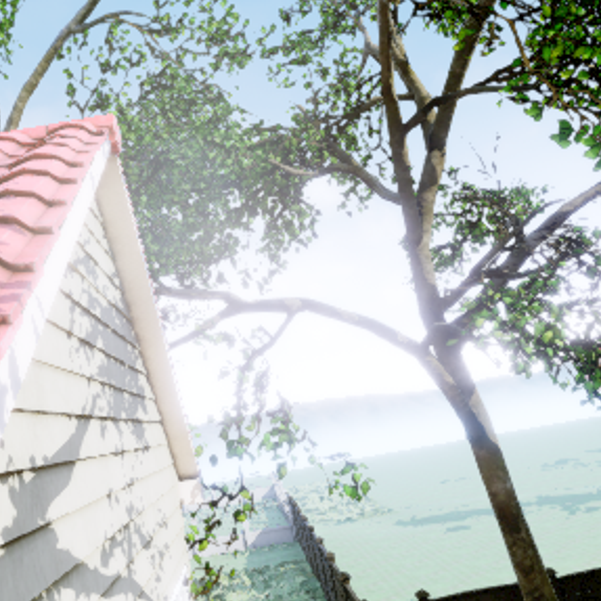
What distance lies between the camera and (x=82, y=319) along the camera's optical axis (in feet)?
14.7

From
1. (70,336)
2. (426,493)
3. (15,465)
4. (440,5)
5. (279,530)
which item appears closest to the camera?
(15,465)

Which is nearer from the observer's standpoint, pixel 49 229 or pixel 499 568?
pixel 49 229

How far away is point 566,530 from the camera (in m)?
34.1

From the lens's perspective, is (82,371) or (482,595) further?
(482,595)

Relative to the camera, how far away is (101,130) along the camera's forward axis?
16.3 feet

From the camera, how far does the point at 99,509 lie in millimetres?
4152

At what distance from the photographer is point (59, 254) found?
9.59 ft

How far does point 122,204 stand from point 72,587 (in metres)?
3.48

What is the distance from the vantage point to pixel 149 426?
7.02 metres

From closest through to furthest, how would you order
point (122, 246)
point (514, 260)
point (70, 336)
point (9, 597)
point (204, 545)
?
point (9, 597), point (70, 336), point (122, 246), point (204, 545), point (514, 260)

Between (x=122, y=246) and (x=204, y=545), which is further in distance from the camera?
(x=204, y=545)

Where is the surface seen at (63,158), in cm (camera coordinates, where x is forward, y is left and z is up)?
(386, 146, 88)

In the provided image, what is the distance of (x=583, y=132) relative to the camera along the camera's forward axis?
6.53 metres

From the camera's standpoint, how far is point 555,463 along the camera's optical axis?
203 feet

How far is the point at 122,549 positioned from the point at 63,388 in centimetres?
156

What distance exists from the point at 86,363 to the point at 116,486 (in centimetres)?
95

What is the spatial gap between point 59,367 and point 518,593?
53.9ft

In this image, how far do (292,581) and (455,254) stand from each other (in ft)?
65.7

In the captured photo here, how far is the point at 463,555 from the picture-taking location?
3218 cm

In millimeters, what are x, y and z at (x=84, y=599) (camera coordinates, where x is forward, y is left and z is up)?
(3522, 1145, -1535)

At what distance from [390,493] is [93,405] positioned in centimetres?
5839

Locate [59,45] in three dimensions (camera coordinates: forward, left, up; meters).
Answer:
(19.38, 7.57, 7.99)
